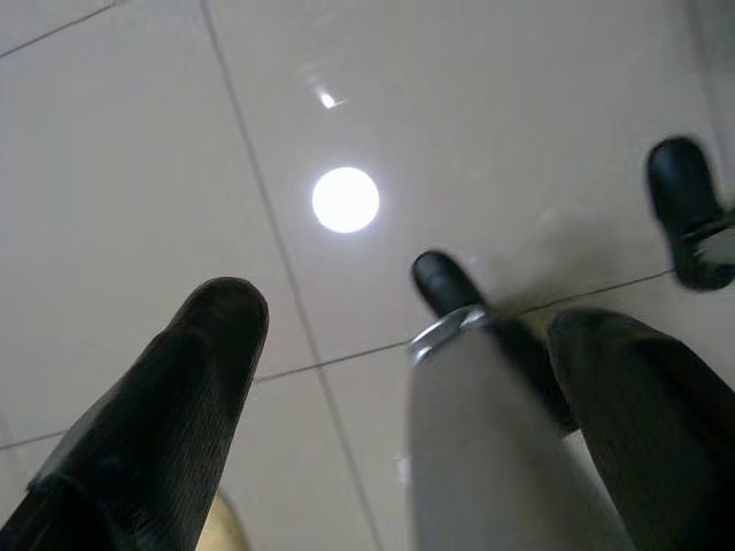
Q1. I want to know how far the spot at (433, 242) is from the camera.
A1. 24.6 in

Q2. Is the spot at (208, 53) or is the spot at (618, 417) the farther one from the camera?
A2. The spot at (208, 53)

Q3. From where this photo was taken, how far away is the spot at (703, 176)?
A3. 21.5 in

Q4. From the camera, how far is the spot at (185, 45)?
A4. 25.0 in

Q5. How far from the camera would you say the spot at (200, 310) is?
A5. 3.2 in

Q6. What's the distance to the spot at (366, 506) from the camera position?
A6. 27.4 in

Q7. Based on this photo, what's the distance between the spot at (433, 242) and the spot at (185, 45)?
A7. 17.1 in

